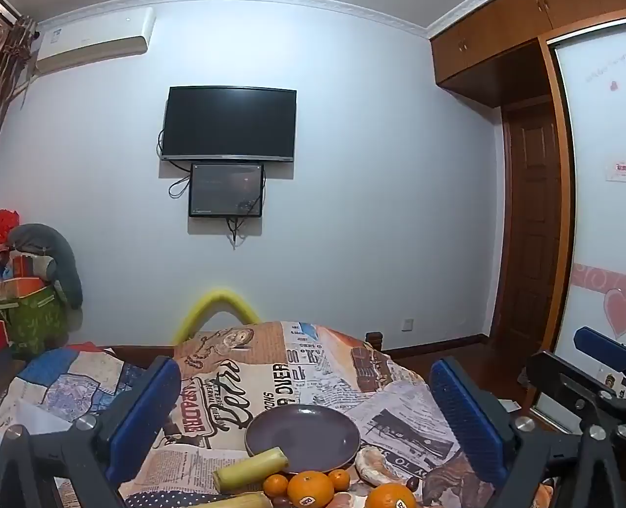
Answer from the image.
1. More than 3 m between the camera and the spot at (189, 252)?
No.
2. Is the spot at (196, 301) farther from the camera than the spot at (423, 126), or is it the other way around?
The spot at (423, 126).
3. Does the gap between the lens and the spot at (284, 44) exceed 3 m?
No.
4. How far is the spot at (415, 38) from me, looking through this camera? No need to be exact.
~1.8 m.
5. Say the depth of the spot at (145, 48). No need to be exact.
~1.3 m.
